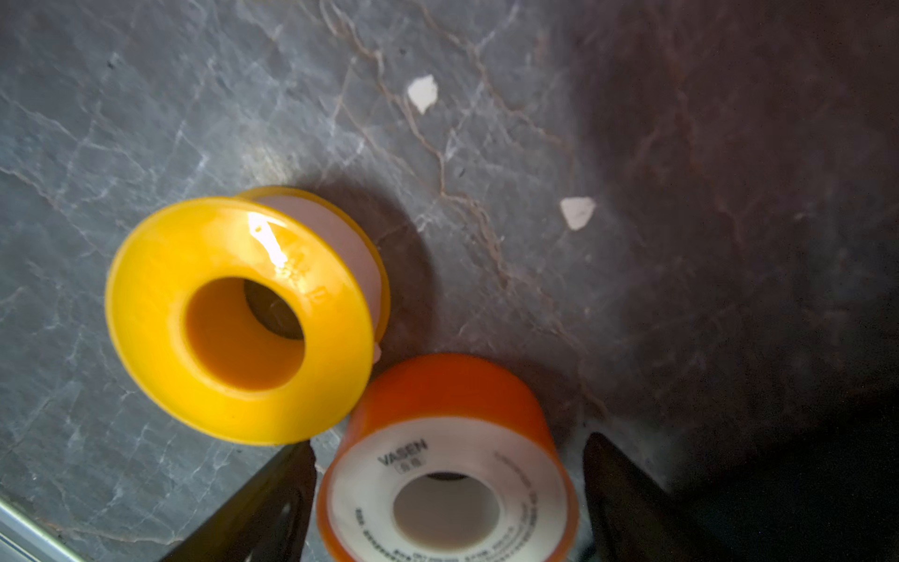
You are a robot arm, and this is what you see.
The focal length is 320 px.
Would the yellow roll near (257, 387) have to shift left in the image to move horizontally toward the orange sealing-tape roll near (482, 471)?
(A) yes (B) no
(B) no
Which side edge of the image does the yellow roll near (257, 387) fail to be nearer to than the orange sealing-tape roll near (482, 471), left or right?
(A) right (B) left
(A) right
